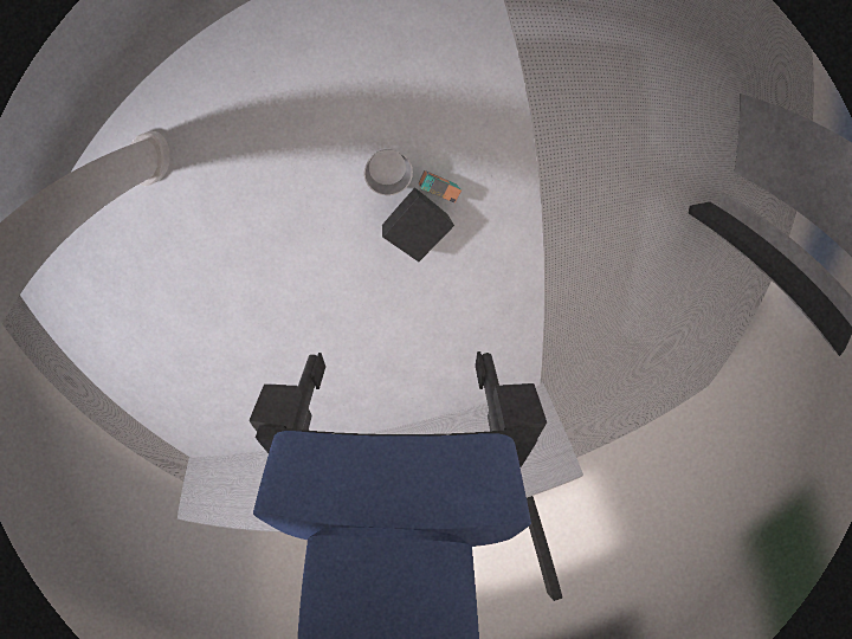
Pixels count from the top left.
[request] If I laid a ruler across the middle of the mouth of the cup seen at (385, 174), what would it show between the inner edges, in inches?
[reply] 2.4 in
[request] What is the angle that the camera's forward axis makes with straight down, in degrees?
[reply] 42 deg
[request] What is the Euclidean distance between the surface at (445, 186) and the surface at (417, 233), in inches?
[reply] 3.1 in
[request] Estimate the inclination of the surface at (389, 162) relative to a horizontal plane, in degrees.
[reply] 0 deg
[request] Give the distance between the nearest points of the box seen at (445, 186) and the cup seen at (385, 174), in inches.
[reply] 0.8 in
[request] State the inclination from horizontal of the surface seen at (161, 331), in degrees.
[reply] 0 deg
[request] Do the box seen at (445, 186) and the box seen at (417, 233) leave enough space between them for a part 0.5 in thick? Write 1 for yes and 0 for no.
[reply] 0
